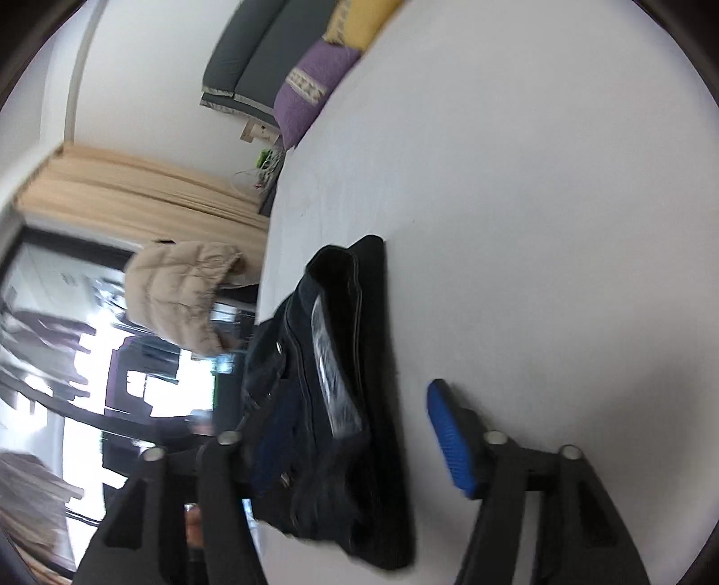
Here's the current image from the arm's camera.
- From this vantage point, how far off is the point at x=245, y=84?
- Estimated at 1029 mm.
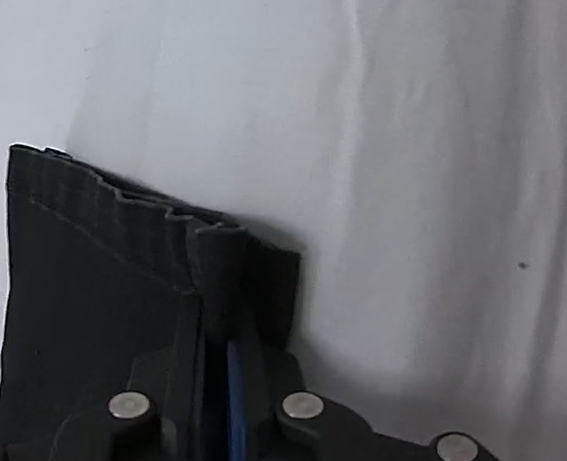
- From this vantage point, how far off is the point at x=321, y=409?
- Estimated at 86 mm.
